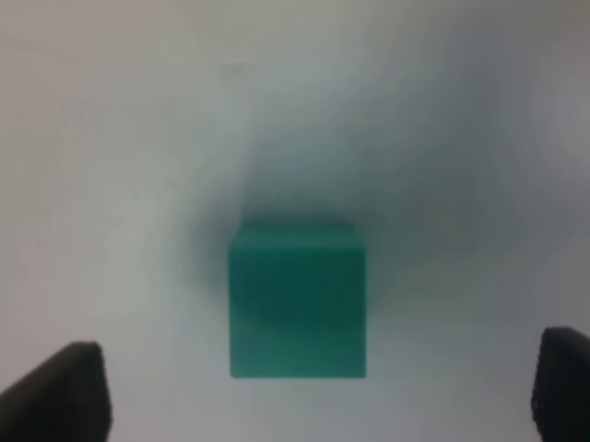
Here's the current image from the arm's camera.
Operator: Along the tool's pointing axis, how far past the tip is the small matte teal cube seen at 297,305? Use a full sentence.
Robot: The axial distance from the jaws to the small matte teal cube seen at 297,305 is 3cm.
